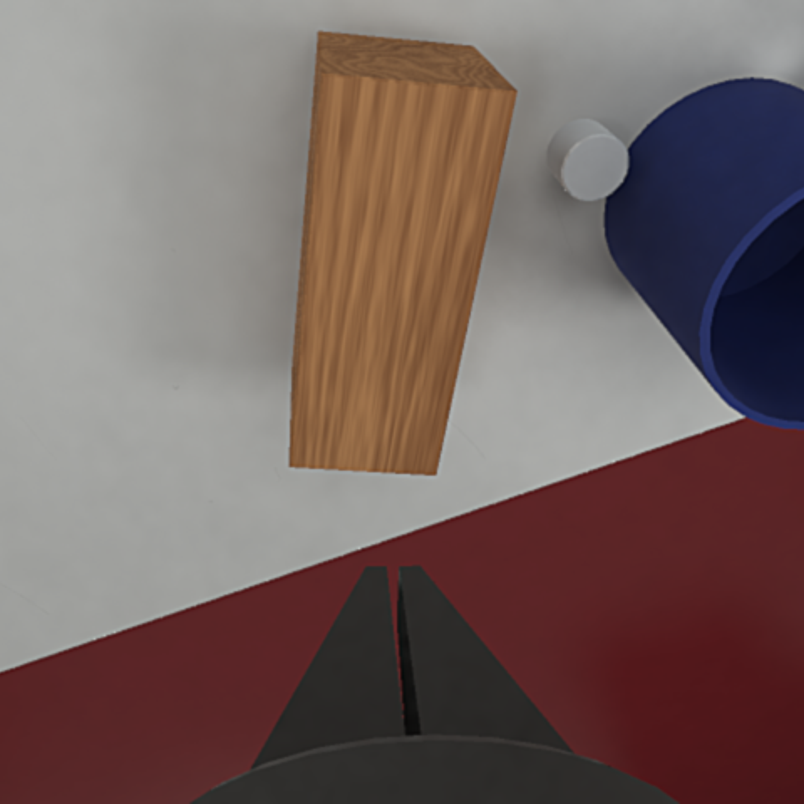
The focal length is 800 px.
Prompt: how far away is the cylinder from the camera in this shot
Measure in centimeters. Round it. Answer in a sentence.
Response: Its depth is about 28 centimeters.

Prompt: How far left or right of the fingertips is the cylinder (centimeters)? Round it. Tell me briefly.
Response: Should be 8 centimeters right.

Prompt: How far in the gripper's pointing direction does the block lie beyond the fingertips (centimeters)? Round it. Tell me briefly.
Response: 12 centimeters from the fingertips.

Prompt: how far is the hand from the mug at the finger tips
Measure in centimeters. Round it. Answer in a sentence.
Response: I'd put it at 26 centimeters.

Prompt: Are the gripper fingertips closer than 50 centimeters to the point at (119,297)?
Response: Yes

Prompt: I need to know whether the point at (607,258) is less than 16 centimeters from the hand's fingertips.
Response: No

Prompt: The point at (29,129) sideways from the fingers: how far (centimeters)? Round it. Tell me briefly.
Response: Close to 12 centimeters left.

